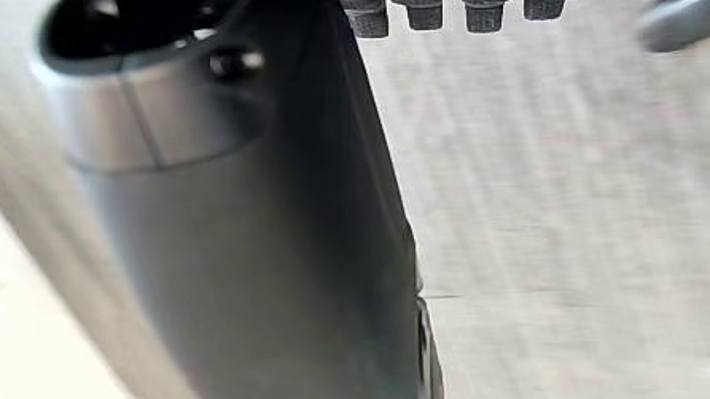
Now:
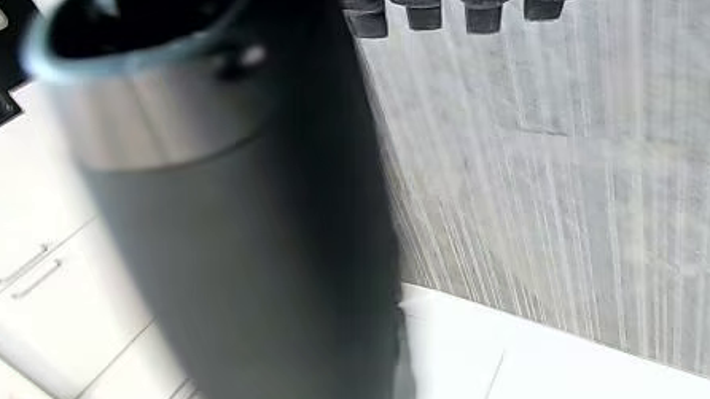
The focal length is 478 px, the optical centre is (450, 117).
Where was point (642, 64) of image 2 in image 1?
[508, 228]
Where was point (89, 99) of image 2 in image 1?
on the gripper
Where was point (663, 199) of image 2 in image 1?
[577, 360]
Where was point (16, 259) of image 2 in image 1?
out of view
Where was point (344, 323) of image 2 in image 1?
on the gripper
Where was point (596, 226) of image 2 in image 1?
out of view
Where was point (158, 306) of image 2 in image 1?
on the gripper
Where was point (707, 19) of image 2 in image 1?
[543, 181]
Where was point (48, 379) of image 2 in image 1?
out of view
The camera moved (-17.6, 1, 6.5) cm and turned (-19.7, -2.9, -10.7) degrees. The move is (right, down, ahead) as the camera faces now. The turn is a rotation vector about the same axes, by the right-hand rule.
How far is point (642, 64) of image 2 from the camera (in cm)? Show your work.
Match in image 1: (508, 228)
Lens distortion: small
Without the rotation = (508, 228) rotated by (19.7, 2.9, 10.7) degrees = (525, 74)
Shift in x = 525 - 642 = -117 px
Pixels from centre = 525 - 450 = 75 px
Depth = (focal length · move right - pixels from centre · move ahead) / shift = (478 · (-17.6) - 75 · 6.5) / (-117) = (-8412.8 - 487.5) / (-117) = -8900.3 / (-117) = 76.1 cm
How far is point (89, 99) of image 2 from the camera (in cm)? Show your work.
Match in image 1: it moves with the camera, so can't triangulate
Estimated depth ≈ 4.6 cm
